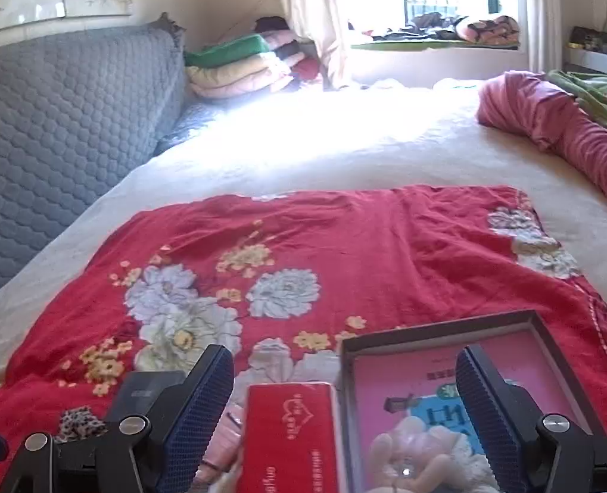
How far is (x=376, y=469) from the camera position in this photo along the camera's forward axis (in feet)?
0.777

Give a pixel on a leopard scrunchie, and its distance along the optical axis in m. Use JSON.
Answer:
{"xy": [80, 422], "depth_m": 0.326}

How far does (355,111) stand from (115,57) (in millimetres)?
1006

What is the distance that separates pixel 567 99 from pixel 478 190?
468 mm

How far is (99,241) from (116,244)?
0.381 ft

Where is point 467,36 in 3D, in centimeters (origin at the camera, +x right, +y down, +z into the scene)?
(125.5, -169.9, 236.9)

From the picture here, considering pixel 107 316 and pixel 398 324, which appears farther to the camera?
pixel 107 316

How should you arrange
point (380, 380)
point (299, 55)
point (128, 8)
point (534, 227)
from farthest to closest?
1. point (299, 55)
2. point (128, 8)
3. point (534, 227)
4. point (380, 380)

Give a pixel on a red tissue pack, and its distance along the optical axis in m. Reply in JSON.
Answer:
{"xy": [292, 487], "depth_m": 0.202}

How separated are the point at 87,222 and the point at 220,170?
0.400 metres

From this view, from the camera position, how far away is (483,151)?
85.9cm

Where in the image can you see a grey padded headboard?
(9, 130)

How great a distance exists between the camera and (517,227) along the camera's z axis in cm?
54.2

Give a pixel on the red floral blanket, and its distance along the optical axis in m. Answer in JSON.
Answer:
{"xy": [355, 243], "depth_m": 0.586}

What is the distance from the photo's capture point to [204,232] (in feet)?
2.235

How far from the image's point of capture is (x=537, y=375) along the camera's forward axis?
30.8cm

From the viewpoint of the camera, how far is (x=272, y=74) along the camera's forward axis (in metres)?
1.807

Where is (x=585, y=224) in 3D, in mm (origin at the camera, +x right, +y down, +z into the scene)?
(505, -42, 522)

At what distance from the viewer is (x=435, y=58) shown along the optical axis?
2.510 metres

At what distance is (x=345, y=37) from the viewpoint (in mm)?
2327

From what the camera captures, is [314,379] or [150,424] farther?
[314,379]
